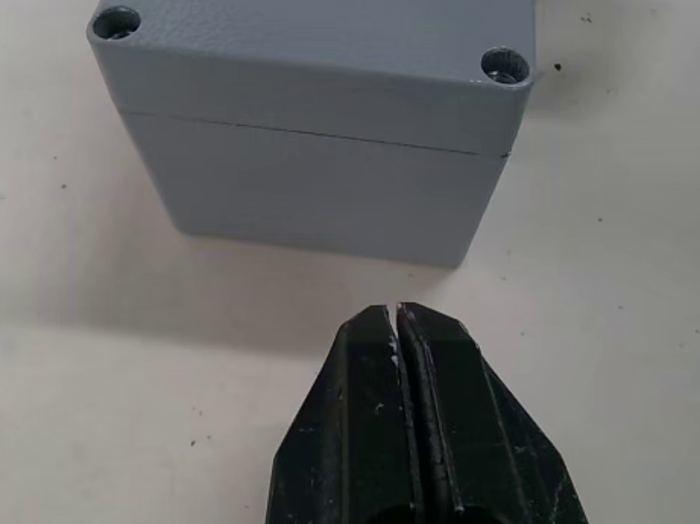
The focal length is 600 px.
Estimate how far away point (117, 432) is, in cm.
12.0
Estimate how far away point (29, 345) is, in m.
0.128
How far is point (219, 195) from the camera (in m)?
0.123
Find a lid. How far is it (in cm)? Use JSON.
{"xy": [305, 17], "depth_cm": 9.3}
